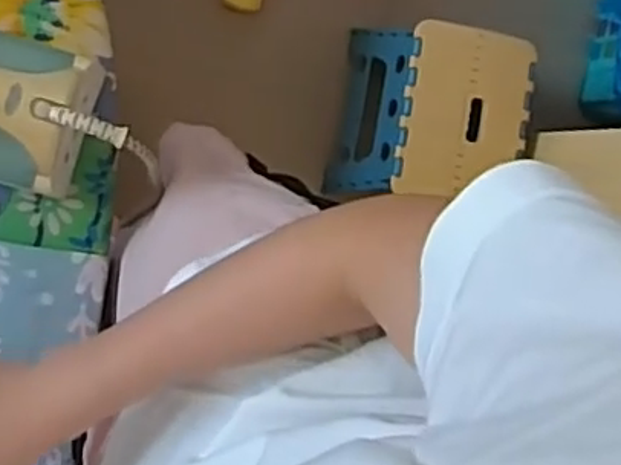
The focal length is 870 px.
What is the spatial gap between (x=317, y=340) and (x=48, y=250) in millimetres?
297

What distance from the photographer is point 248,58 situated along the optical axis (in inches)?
51.23

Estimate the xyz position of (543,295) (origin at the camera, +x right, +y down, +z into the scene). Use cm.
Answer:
(6.7, 1.8, 26.4)

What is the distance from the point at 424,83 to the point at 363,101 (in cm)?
16.1

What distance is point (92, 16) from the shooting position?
0.672 meters

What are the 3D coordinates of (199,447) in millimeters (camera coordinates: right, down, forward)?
(-59, 111, 463)

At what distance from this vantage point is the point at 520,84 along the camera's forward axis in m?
1.257

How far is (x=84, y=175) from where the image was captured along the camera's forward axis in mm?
682

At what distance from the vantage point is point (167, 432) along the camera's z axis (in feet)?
1.640

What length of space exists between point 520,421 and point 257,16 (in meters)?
1.141

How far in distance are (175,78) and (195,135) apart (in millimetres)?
534

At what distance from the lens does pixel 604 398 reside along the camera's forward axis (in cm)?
22.5

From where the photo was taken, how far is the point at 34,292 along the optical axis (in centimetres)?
66.4

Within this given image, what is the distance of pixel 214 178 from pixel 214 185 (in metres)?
0.013

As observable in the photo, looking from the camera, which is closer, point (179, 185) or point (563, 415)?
point (563, 415)

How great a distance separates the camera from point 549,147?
1.237 meters

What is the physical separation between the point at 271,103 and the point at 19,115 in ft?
2.552

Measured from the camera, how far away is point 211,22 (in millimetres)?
1277

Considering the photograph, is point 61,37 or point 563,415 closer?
point 563,415

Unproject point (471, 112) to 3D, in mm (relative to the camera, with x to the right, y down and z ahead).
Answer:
(227, -172, 1252)
